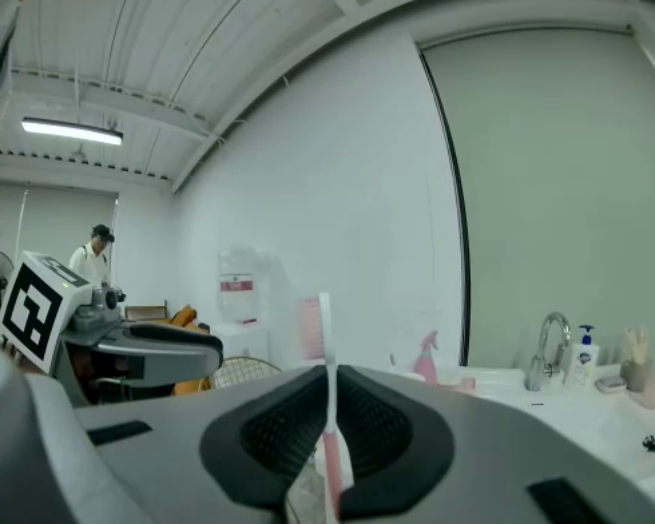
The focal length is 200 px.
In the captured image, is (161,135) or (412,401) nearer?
(412,401)

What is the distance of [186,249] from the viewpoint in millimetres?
2724

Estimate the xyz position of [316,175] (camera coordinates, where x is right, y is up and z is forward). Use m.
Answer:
(-0.064, 0.478, 1.067)

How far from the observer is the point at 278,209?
4.137 ft

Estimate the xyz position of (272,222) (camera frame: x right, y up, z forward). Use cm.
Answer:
(-36.7, 26.1, 129.9)

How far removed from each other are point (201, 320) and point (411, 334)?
7.958 feet

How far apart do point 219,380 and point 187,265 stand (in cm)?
224.5

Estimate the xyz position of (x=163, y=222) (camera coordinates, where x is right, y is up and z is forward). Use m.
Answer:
(-3.109, 0.756, 3.200)

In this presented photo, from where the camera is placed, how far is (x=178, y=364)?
13.2 centimetres

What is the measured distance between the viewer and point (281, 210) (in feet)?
4.082

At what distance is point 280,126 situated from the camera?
1.344 m

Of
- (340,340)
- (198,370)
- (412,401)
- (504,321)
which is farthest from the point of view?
(340,340)

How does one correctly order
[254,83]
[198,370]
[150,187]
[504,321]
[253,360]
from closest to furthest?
[198,370] → [504,321] → [253,360] → [254,83] → [150,187]

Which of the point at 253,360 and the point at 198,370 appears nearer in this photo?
the point at 198,370

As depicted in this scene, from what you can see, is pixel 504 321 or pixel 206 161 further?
pixel 206 161

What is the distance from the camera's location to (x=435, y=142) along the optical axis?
0.674 meters

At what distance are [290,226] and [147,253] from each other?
3.558 meters

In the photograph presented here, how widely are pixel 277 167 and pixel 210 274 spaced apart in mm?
1377

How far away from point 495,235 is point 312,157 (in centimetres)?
100.4

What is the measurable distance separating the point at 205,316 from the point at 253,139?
1942 millimetres

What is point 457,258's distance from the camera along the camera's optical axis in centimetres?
62.3

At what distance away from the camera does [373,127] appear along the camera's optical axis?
850 mm

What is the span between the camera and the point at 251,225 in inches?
57.50
